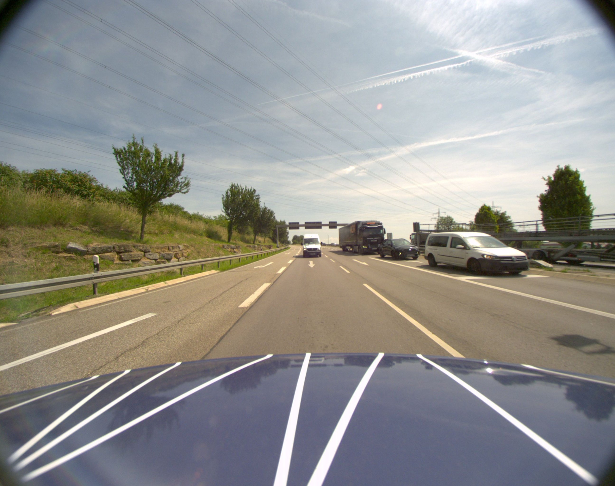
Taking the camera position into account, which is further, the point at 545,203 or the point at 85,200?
the point at 545,203

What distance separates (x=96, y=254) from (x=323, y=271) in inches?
411

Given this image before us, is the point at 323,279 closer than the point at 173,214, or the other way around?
the point at 323,279

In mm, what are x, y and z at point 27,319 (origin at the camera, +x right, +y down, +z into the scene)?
(-7075, 1859, 5440)

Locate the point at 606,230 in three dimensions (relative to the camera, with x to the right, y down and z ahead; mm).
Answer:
(15010, -771, 10891)

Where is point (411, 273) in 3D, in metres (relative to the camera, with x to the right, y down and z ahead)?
(4.88, 1.35, 10.25)

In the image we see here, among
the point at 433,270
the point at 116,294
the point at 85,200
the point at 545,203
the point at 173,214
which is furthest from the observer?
the point at 545,203

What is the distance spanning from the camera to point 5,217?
8.51 meters

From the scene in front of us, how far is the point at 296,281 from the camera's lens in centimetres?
946

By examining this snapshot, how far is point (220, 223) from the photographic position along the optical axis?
105 feet

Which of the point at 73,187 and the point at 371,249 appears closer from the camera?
the point at 73,187

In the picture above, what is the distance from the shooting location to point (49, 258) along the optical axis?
8243 mm

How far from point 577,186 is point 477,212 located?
11.7 metres

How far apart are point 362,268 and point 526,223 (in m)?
12.3

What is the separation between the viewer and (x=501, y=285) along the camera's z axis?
725cm

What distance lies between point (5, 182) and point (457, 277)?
2042cm

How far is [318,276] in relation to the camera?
34.2 feet

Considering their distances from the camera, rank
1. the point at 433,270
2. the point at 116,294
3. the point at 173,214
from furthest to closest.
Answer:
the point at 173,214
the point at 433,270
the point at 116,294

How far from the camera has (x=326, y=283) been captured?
8.60 m

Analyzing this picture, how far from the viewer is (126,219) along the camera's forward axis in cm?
1329

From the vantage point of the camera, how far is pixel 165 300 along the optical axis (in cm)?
698

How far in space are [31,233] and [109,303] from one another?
6.08 m

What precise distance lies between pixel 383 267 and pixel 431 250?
2723 millimetres
